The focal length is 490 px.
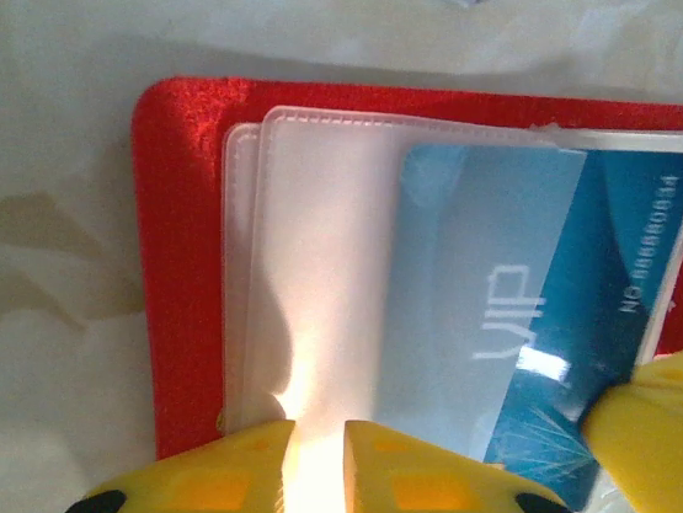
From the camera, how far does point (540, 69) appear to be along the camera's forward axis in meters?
0.098

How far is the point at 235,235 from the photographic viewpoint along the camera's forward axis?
2.81 inches

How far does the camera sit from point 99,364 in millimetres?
70

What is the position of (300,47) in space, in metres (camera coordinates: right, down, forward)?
(-0.006, -0.031, 0.071)

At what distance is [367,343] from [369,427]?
0.049ft

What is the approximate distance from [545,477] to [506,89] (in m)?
0.087

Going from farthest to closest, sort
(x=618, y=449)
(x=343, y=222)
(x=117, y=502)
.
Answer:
(x=618, y=449)
(x=343, y=222)
(x=117, y=502)

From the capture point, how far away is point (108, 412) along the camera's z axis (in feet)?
0.241

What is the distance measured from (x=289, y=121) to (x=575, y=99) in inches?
2.47

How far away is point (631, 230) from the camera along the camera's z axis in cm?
9.0

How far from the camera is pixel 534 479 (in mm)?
113

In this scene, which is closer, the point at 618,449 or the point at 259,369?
the point at 259,369

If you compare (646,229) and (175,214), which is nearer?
(175,214)

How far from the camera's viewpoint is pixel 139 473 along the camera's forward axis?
0.066 metres

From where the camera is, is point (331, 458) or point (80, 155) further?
point (331, 458)

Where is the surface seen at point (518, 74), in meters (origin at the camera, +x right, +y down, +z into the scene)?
(0.034, -0.035, 0.095)

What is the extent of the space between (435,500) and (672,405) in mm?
56

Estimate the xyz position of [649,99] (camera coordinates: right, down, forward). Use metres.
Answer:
(0.074, -0.038, 0.120)

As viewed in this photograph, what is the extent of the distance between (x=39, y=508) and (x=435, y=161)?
0.278ft

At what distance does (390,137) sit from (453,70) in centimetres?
2.1

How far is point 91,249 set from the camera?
6.5 cm

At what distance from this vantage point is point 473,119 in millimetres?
84

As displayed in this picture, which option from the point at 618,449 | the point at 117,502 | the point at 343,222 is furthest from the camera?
the point at 618,449
